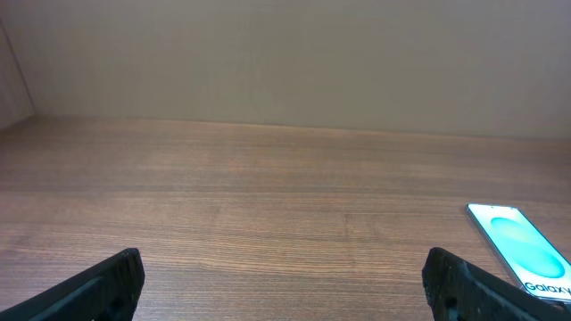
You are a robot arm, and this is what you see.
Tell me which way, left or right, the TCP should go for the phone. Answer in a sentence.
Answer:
To bring the tool in line with the phone, nudge it right.
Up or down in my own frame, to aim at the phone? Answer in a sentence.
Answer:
To be aimed dead at the phone, I should move in my camera view down.
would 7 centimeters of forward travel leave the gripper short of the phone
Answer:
Yes.
